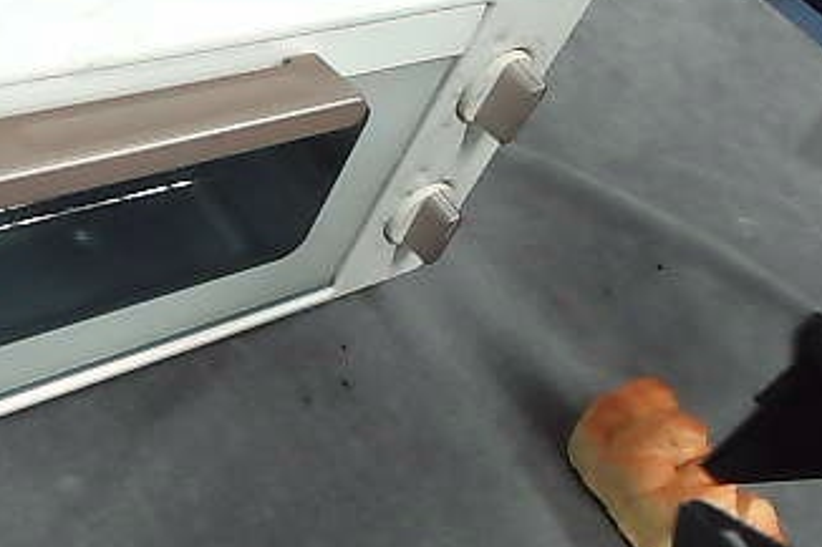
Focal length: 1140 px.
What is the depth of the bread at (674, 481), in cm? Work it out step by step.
Real size ≈ 5.5 cm
Edges: (615, 528), (710, 453)
Apparent size = √((710 - 615)² + (528 - 453)²) = 121 px
Distance from the camera = focal length × real size / apparent size = 1140 × 5.5 / 121 = 51.8 cm
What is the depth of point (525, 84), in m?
0.439
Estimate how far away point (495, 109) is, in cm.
44.8
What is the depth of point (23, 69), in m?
0.295
